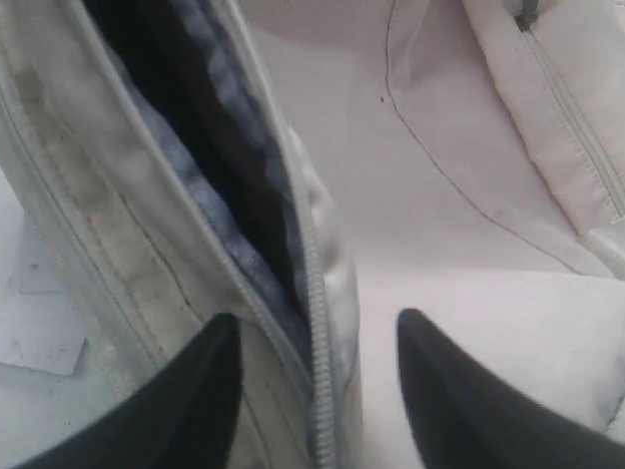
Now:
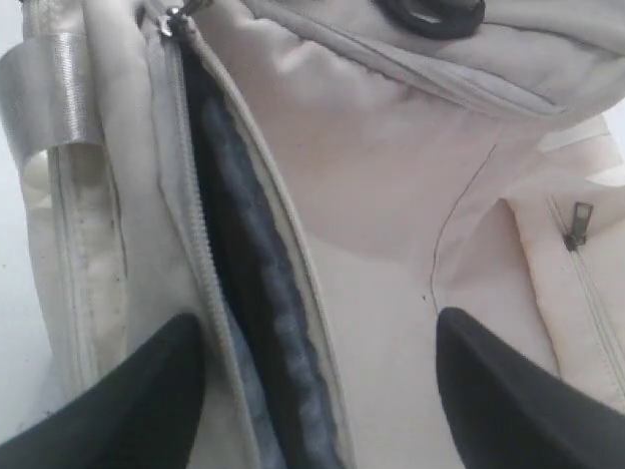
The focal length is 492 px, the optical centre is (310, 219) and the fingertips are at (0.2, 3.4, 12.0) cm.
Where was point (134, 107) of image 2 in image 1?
out of view
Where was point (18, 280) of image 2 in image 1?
out of view
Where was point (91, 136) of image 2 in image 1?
out of view
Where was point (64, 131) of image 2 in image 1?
out of view
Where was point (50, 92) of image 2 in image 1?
out of view
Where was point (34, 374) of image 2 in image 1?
[11, 231]
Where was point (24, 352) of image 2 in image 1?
out of view
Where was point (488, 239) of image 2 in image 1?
[438, 27]
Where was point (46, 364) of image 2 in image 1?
[20, 222]
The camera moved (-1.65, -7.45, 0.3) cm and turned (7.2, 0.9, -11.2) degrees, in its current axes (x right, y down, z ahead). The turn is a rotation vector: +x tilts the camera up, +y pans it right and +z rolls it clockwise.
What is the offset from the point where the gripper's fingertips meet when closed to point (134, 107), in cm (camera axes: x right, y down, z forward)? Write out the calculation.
Same point in image 1: out of view, so can't triangulate
Depth by eye ≈ 11.7 cm
Right of the camera = (x - centre x) × depth / focal length = (134 - 310) × 11.7 / 492 = -4.2 cm
Down from the camera = (y - centre y) × depth / focal length = (107 - 219) × 11.7 / 492 = -2.7 cm
From the fingertips = (right, down, depth) - fingertips = (-4.2, -2.7, 11.7) - (0.2, 3.4, 12.0) = (-4.4, -6.1, -0.3) cm
Between the fingers? no
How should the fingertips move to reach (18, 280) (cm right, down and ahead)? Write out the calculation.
Same point in image 1: out of view, so can't triangulate
Depth by eye ≈ 28.1 cm
Right of the camera ≈ -16.4 cm
Down from the camera ≈ 3.4 cm
From the fingertips = (right, down, depth) - fingertips = (-16.4, 3.4, 28.1) - (0.2, 3.4, 12.0) = (-16.6, 0.0, 16.1) cm
Between the fingers? no
